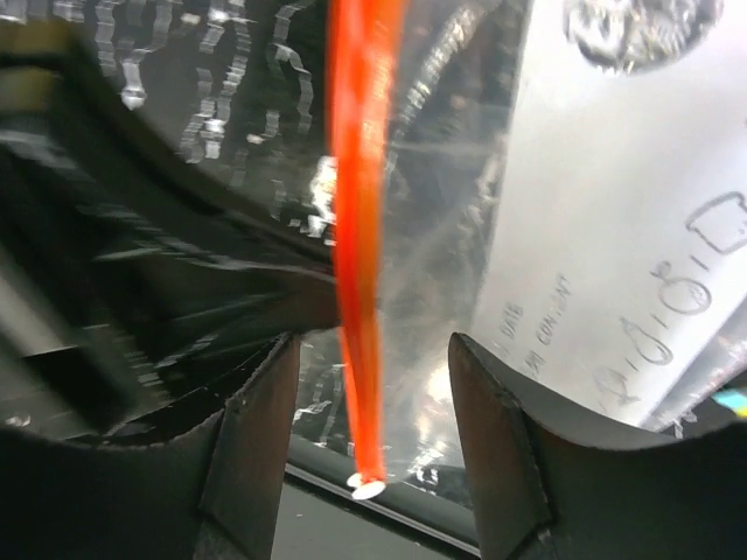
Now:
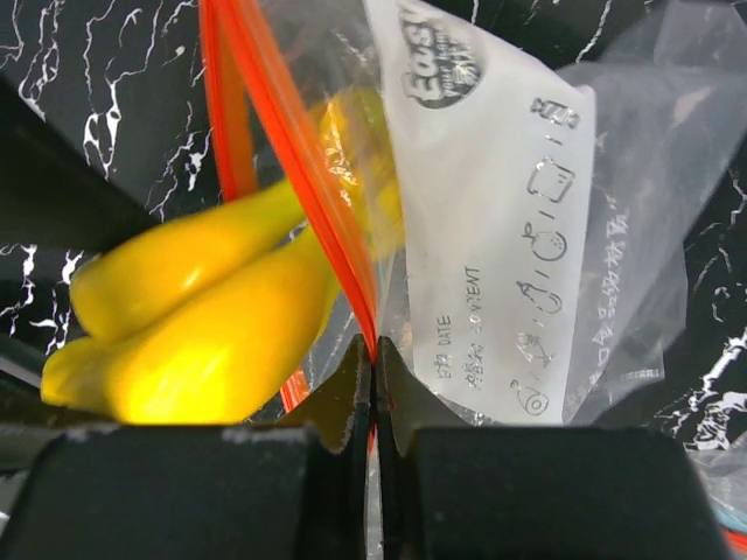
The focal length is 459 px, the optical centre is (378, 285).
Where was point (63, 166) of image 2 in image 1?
moved
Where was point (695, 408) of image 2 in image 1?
out of view
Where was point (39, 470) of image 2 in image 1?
on the gripper
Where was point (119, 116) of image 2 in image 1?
[142, 94]
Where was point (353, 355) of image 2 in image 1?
on the gripper
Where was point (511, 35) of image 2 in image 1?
out of view
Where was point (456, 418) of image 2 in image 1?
on the gripper
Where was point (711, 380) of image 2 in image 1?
out of view
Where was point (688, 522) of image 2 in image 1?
on the gripper
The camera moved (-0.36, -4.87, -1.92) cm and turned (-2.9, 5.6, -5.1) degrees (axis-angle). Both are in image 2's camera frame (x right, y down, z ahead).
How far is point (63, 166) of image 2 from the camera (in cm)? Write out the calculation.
In image 1: it moved, so can't triangulate
Estimated depth ≈ 13.3 cm
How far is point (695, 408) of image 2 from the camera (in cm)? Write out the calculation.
In image 1: out of view, so can't triangulate
Estimated depth ≈ 30.4 cm
